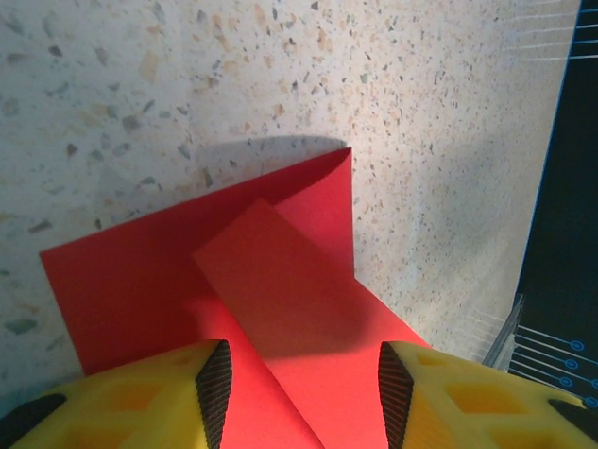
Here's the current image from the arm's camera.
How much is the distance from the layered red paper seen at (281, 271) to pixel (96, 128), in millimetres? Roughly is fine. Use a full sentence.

A string stretched from the layered red paper seen at (281, 271) to pixel (96, 128) would measure 56 millimeters.

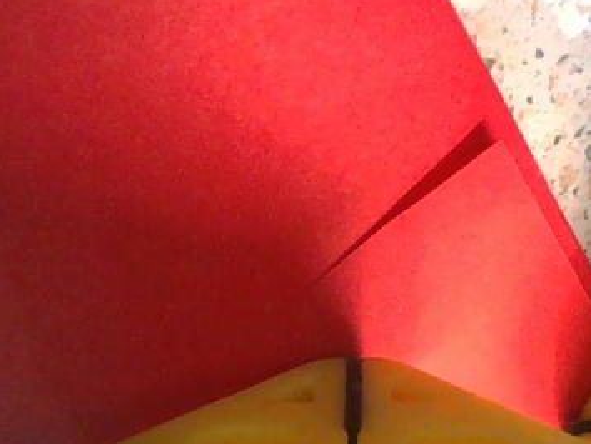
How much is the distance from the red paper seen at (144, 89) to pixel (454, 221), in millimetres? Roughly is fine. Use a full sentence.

A string stretched from the red paper seen at (144, 89) to pixel (454, 221) would measure 48 millimeters.

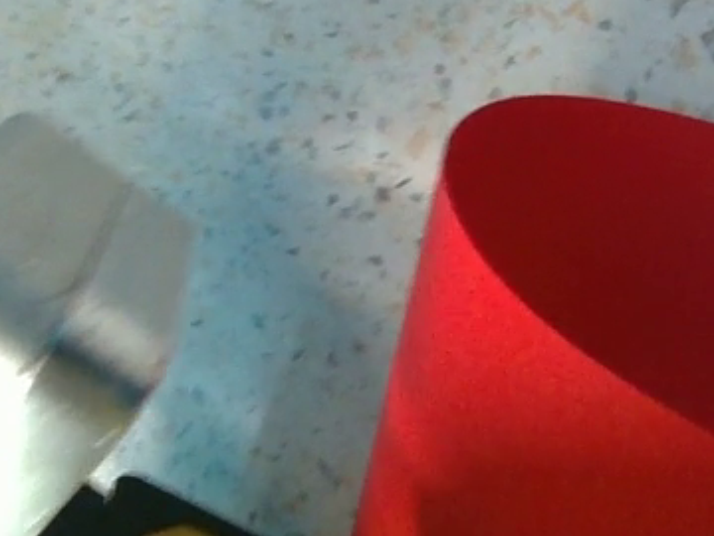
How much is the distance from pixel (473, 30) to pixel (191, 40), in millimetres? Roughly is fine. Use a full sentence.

A string stretched from pixel (473, 30) to pixel (191, 40) would measure 71 millimeters.

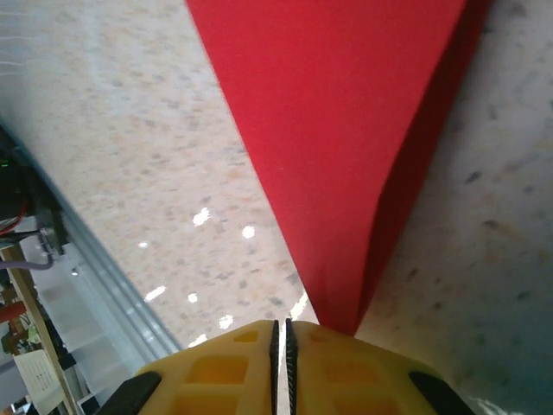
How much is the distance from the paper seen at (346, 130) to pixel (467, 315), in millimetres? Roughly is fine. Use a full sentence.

A string stretched from the paper seen at (346, 130) to pixel (467, 315) would measure 45 millimeters.

